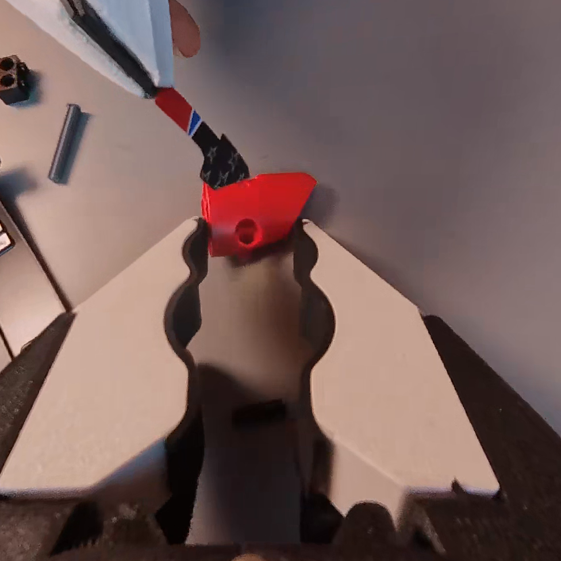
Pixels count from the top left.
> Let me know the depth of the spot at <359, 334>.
92 mm
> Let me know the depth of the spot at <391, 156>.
167 mm
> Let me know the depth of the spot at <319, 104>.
174 mm
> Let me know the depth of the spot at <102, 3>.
93 mm
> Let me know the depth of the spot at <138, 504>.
68 mm
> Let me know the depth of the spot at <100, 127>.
175 mm
